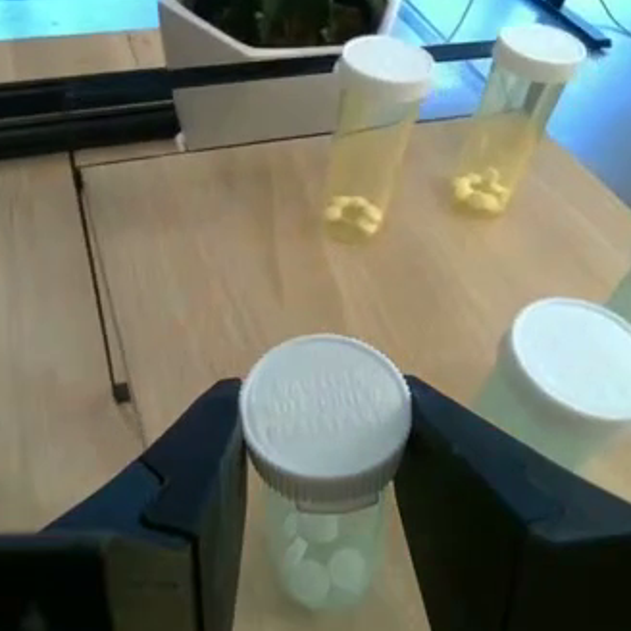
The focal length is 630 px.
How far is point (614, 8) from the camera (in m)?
2.881
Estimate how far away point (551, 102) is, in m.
0.190
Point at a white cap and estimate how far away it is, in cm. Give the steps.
Position in the image: (324, 401)
Edges: (241, 392), (402, 446)
Apparent size = sqrt((402 - 241)^2 + (446 - 392)^2) = 170 px
Physical size: about 2.4 cm
Depth = focal length * physical size / apparent size = 630 * 2.4 / 170 = 8.9 cm
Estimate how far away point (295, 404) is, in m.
0.091
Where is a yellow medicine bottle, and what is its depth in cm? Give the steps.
Position in the image: (539, 52)
Edges: (460, 208), (551, 28)
Apparent size = sqrt((551 - 460)^2 + (208 - 28)^2) = 202 px
Physical size: about 6.4 cm
Depth = focal length * physical size / apparent size = 630 * 6.4 / 202 = 20.0 cm
